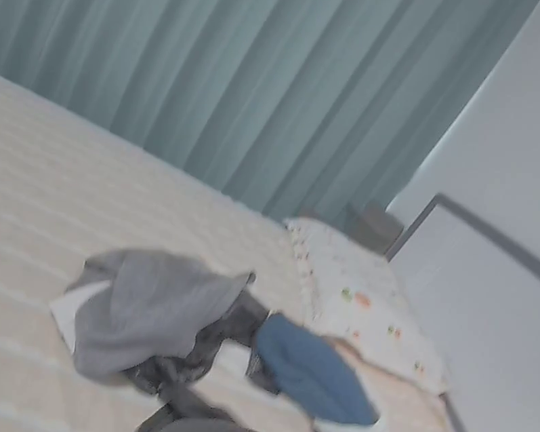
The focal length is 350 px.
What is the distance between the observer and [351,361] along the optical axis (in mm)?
726

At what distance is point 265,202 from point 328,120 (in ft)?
1.524

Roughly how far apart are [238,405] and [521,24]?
198.3cm

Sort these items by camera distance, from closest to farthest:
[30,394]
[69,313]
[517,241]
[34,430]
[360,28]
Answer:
[34,430]
[30,394]
[69,313]
[517,241]
[360,28]

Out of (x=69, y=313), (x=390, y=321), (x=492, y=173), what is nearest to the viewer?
(x=69, y=313)

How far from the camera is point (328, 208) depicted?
1746 mm

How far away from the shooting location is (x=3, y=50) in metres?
1.247

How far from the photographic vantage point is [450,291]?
3.360 ft

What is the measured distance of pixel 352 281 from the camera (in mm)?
893

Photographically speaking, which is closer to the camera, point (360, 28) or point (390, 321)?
point (390, 321)

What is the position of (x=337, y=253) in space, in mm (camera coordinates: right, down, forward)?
(205, 112, 1061)

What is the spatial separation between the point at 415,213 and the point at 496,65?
0.840 metres

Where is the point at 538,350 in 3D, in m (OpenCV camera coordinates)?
(0.642, 0.285, 0.670)

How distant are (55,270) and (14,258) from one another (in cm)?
6.1

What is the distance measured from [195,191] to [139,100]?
1.916ft

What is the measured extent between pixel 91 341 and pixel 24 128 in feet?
2.445

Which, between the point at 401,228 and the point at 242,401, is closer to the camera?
the point at 242,401

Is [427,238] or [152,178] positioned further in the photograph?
[427,238]

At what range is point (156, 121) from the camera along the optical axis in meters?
1.444

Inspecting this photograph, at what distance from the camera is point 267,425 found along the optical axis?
0.434 m

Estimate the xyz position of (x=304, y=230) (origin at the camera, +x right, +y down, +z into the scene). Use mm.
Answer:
(122, 50, 1241)

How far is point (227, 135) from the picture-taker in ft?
4.929

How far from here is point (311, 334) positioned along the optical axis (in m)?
0.536
